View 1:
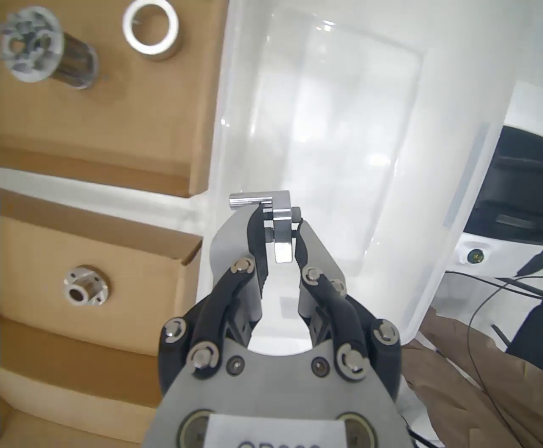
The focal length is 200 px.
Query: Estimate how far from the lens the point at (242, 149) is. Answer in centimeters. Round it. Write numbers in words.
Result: twenty-two centimetres
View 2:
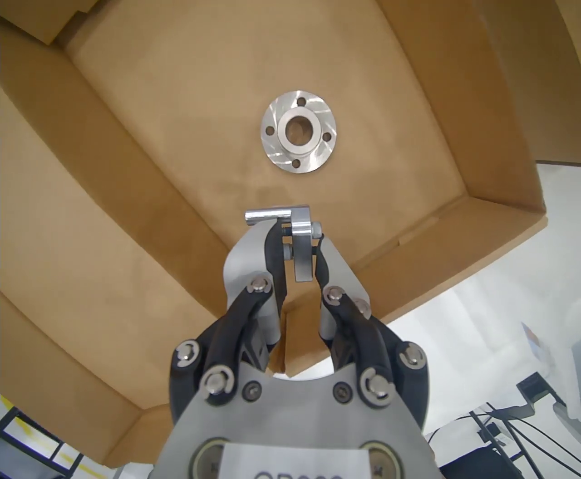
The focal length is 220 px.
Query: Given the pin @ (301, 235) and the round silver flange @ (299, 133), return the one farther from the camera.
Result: the round silver flange
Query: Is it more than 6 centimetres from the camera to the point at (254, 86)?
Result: yes
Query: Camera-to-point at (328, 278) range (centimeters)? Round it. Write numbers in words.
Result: ten centimetres
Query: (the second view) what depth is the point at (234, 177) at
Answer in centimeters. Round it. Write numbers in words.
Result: eighteen centimetres
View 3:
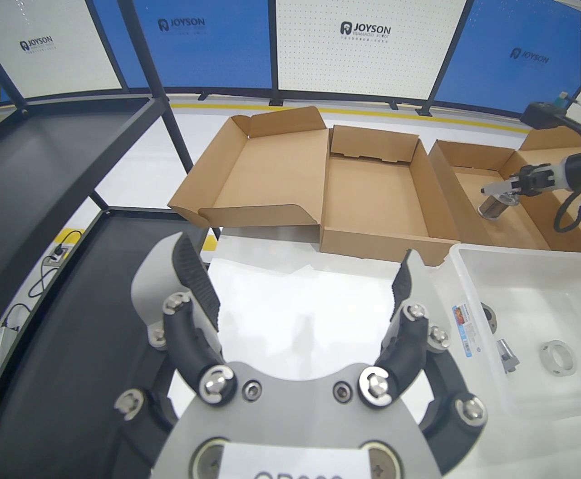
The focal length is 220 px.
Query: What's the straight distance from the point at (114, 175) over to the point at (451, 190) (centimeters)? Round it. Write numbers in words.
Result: one hundred ninety centimetres
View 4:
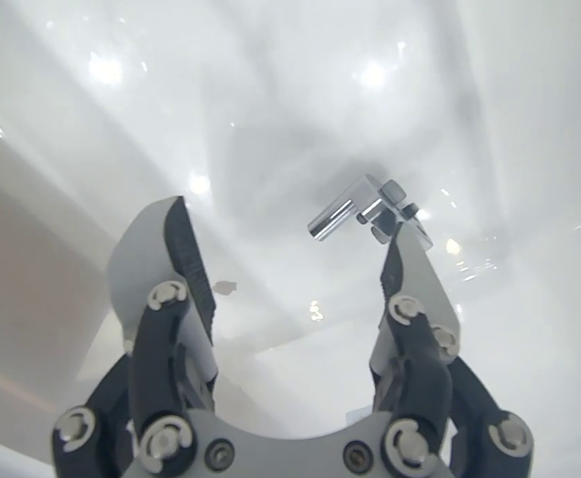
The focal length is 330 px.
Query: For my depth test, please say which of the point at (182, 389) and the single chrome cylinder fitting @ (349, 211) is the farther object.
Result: the single chrome cylinder fitting @ (349, 211)
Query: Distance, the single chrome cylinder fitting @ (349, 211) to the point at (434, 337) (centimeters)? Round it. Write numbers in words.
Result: seven centimetres
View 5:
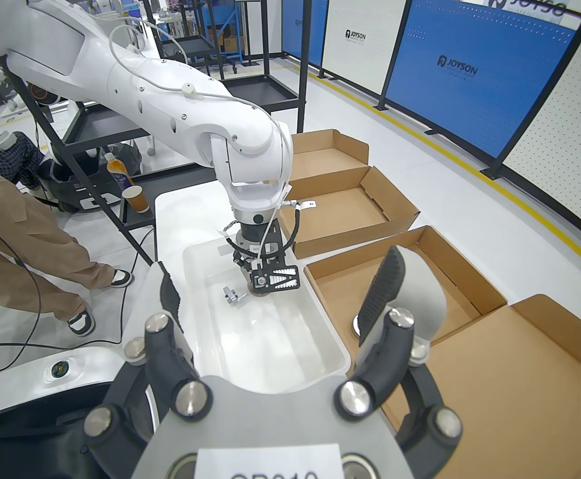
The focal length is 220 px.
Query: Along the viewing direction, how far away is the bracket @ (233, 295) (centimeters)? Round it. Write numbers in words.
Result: forty-three centimetres
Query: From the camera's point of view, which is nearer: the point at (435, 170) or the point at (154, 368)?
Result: the point at (154, 368)
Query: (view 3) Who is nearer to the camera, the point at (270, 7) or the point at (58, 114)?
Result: the point at (58, 114)
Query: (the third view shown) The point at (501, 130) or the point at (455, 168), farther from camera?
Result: the point at (501, 130)
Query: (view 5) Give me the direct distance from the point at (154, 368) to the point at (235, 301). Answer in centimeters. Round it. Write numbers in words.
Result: thirty-eight centimetres
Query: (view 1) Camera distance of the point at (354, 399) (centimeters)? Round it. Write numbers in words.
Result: five centimetres
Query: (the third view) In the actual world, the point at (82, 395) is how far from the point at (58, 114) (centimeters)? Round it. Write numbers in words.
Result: fifty-eight centimetres
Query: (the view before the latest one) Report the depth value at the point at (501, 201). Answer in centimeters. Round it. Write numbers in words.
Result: sixteen centimetres
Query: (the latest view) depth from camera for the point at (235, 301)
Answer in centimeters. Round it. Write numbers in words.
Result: forty-three centimetres
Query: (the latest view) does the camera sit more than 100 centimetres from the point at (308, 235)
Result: no
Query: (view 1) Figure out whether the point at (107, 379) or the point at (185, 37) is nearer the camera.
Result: the point at (185, 37)
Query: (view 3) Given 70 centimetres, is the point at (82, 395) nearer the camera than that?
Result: yes
